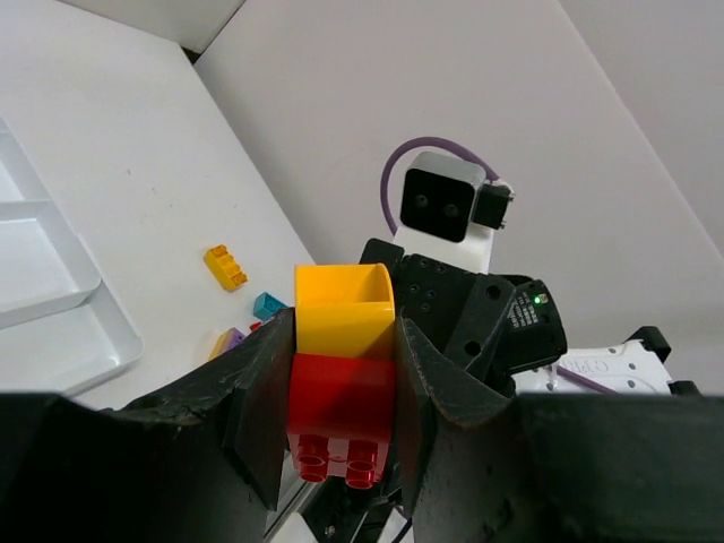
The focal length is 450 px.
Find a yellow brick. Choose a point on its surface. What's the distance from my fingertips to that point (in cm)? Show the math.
Where the fingertips would meet: pixel (343, 325), depth: about 14.9 cm
Yellow brick: pixel (343, 311), depth: about 14.1 cm
Forward = object depth - fingertip depth = 14.1 - 14.9 = -0.8 cm
Right of the fingertips: about 0.0 cm
Down from the fingertips: about -0.5 cm
Distance = sqrt(forward^2 + right^2 + down^2) = sqrt((-0.8)^2 + 0.0^2 + (-0.5)^2) = 0.9 cm
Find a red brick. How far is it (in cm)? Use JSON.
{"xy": [339, 396], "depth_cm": 13.4}
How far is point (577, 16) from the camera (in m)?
0.633
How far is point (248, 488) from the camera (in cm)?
8.7
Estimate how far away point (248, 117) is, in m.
0.879
